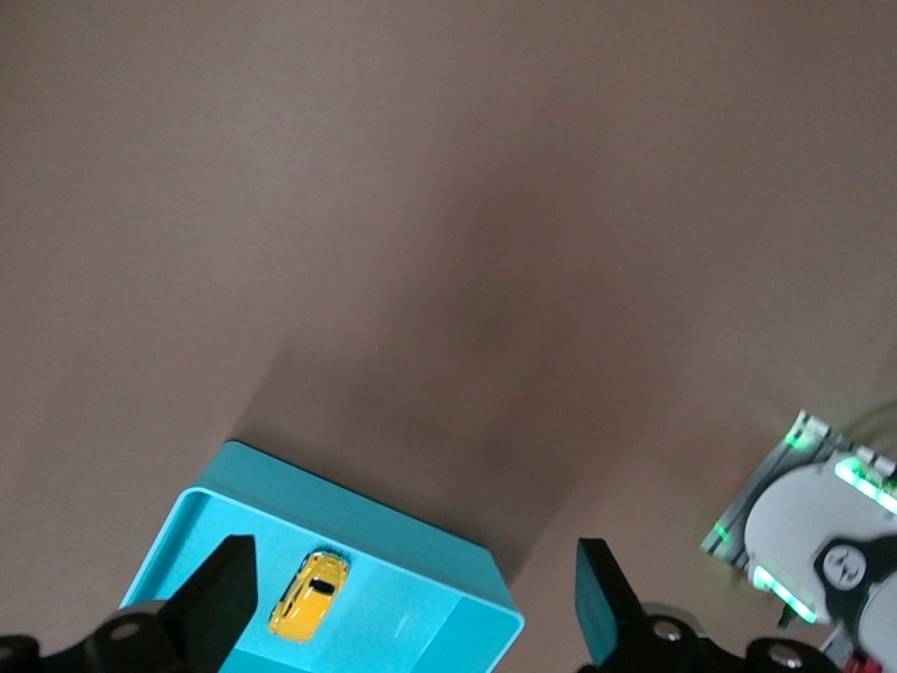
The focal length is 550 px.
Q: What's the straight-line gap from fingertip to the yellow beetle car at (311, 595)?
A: 17.3 in
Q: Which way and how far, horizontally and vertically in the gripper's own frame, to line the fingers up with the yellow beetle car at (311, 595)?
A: 5.2 in left, then 8.7 in down
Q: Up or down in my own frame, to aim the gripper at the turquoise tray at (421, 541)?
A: down
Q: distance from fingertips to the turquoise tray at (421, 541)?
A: 15.0 in
